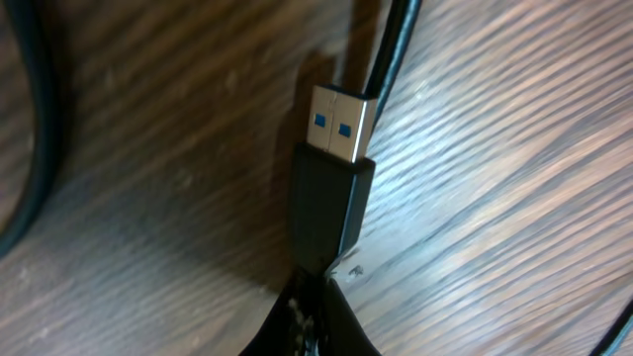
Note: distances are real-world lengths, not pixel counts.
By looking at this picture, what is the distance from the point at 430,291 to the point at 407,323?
18 mm

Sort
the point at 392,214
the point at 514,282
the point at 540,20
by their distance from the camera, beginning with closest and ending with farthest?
the point at 540,20 → the point at 392,214 → the point at 514,282

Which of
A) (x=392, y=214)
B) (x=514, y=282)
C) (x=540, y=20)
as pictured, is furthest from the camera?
(x=514, y=282)

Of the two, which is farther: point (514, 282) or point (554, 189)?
point (514, 282)

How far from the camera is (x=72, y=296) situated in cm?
8.6

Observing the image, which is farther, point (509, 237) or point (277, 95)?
point (509, 237)

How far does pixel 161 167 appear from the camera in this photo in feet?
0.229

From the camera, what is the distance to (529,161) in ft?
0.270

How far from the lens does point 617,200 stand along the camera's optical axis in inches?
3.74

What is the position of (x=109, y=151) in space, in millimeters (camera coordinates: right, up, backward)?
(-43, 6, -66)

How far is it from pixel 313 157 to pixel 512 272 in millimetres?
86

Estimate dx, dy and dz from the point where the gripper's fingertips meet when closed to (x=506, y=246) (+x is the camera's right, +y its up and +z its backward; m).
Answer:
(0.060, 0.012, -0.005)

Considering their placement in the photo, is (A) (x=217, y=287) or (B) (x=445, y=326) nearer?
(A) (x=217, y=287)

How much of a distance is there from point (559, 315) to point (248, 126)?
0.143m

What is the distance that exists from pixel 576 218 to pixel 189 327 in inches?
4.88

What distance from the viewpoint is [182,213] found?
0.252 ft

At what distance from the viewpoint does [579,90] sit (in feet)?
0.239

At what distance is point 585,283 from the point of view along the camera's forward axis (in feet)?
0.386

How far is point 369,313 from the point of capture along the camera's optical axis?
0.359 ft

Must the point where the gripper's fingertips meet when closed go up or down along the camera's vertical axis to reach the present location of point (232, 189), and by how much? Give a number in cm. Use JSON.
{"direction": "up", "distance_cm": 3.1}

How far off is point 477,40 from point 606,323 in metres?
0.148

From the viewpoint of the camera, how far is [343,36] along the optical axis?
60 mm

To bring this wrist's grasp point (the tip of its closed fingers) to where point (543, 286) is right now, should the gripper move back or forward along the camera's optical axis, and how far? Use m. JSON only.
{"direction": "forward", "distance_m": 0.019}

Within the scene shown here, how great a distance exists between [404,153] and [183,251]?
0.200ft

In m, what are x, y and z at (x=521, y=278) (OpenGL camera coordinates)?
(0.071, -0.034, -0.110)

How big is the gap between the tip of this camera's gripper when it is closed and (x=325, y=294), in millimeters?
18

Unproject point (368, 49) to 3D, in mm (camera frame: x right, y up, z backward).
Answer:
(10, 25, -62)
